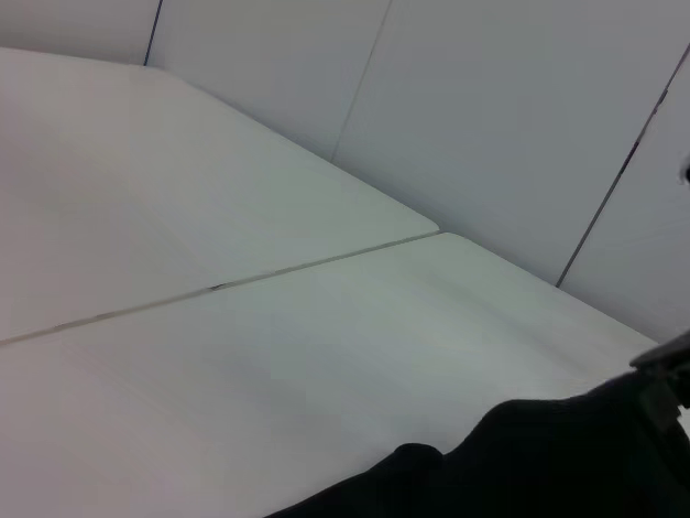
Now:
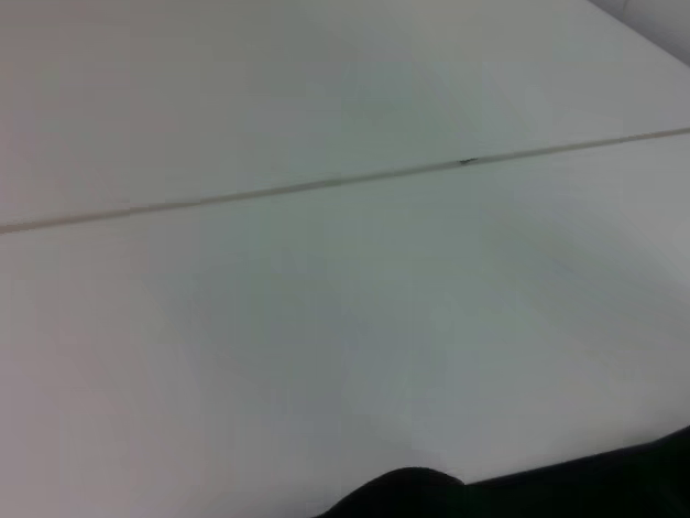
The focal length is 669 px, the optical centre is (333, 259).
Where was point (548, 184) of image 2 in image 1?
[282, 298]
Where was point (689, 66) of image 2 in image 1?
[387, 196]
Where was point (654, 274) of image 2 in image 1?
[364, 355]
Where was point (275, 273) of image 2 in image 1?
[59, 396]
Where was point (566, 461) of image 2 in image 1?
[303, 496]
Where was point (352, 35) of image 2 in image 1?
[108, 193]
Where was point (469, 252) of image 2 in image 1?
[222, 357]
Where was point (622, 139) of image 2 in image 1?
[337, 257]
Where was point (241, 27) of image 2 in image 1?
[5, 194]
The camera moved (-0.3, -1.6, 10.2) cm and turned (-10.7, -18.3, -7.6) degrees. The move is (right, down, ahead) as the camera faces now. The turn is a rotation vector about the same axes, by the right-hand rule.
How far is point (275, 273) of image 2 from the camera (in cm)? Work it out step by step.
Same point in image 1: (59, 396)
Lens distortion: small
Corrected for the turn = (59, 396) rotated by (10.7, 18.3, 7.6) degrees = (283, 243)
Shift in y = 243 - 273 = -30 px
Pixels from centre = 243 - 259 = -16 px
Depth = (focal length * move down - pixels from centre * move ahead) / shift = (669 * (-1.6) - (-16) * 10.2) / (-30) = (-1070.4 - (-163.2)) / (-30) = -907.2 / (-30) = 30.2 cm
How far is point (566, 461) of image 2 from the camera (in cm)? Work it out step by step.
Same point in image 1: (303, 496)
Lens distortion: small
Corrected for the turn = (303, 496) rotated by (10.7, 18.3, 7.6) degrees = (495, 375)
Shift in y = 375 - 461 = -86 px
Pixels from centre = 375 - 259 = 116 px
Depth = (focal length * move down - pixels from centre * move ahead) / shift = (669 * (-1.6) - 116 * 10.2) / (-86) = (-1070.4 - 1183.2) / (-86) = -2253.6 / (-86) = 26.2 cm
